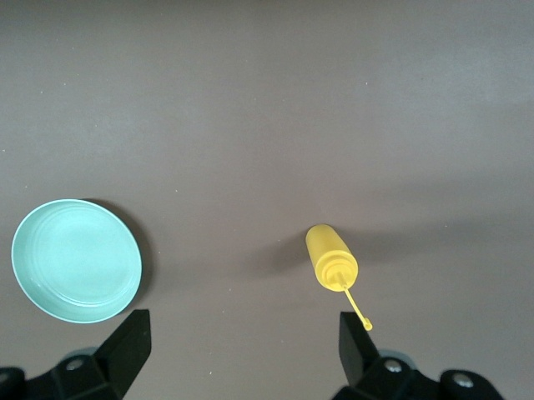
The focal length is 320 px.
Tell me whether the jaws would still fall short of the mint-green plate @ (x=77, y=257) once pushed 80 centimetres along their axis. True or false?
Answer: False.
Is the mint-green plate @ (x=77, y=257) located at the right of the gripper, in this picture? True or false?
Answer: False.
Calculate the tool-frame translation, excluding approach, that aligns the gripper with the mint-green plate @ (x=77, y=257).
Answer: Left: 28.8 centimetres and down: 6.9 centimetres.
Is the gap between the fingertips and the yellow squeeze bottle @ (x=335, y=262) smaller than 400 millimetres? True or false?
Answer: True.
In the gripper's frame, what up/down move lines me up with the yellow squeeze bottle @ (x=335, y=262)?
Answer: Down: 2.8 centimetres.
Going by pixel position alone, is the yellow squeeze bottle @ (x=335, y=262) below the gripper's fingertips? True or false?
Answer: False.
